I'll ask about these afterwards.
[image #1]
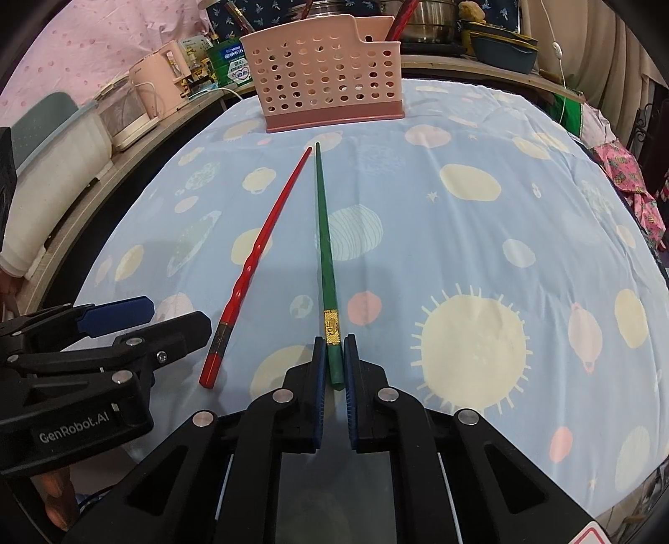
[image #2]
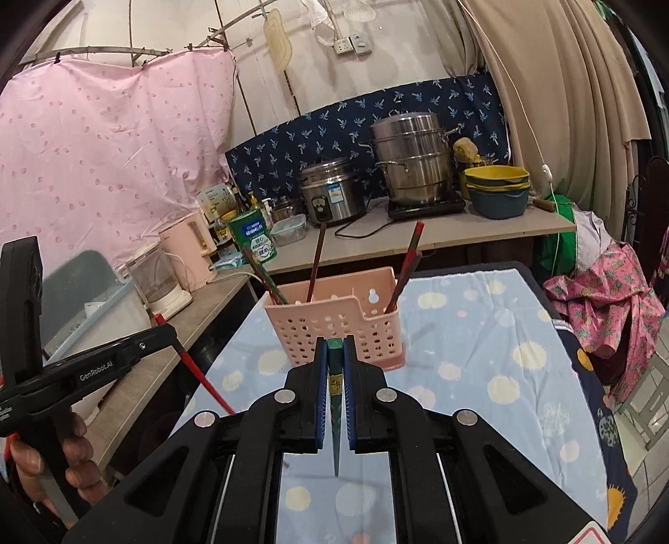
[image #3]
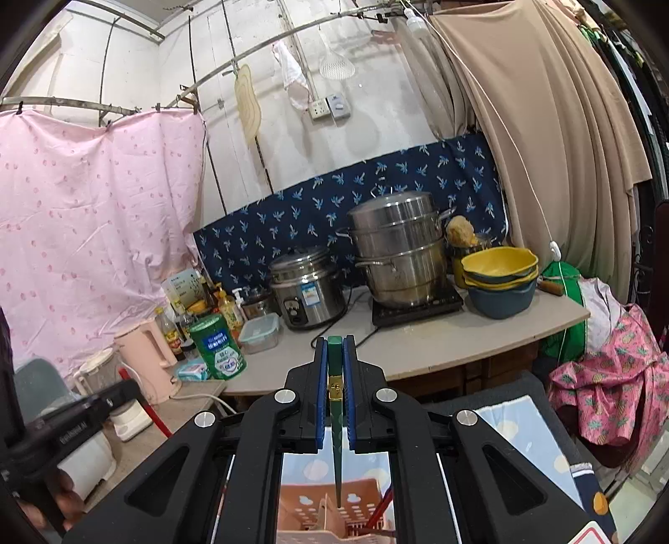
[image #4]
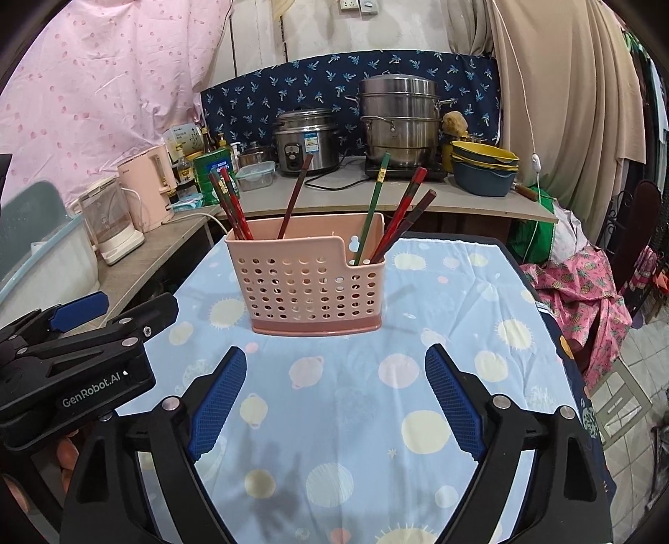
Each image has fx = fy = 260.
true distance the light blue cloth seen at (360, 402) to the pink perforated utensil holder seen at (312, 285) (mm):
145
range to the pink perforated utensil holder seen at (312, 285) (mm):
302
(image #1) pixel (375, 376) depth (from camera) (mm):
93
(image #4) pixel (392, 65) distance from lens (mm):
811
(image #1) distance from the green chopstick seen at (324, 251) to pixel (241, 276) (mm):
56
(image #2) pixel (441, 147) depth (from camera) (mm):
747
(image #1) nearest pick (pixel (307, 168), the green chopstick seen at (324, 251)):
green chopstick seen at (324, 251)
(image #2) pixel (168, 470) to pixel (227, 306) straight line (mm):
886
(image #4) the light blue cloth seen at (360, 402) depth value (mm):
265
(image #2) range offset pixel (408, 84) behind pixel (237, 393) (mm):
482
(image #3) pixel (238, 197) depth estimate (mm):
1198
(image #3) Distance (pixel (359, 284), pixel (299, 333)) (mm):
388
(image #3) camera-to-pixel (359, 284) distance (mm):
1174
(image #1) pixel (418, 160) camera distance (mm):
205
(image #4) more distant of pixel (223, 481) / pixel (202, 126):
pixel (202, 126)
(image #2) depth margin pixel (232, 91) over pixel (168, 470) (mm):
1058
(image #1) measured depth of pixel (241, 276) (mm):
161
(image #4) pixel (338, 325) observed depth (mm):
343
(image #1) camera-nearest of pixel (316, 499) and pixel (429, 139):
pixel (316, 499)
